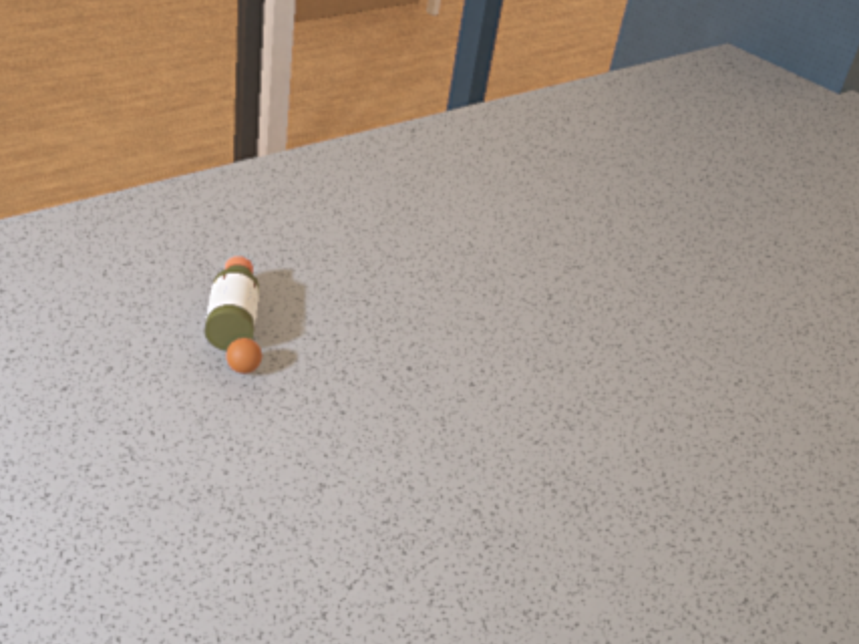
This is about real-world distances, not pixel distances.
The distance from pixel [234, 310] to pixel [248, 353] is 1.9 in.
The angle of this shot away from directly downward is 54 deg.
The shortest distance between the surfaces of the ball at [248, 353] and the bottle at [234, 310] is 0.3 in.
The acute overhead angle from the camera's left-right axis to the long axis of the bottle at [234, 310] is 87 deg.
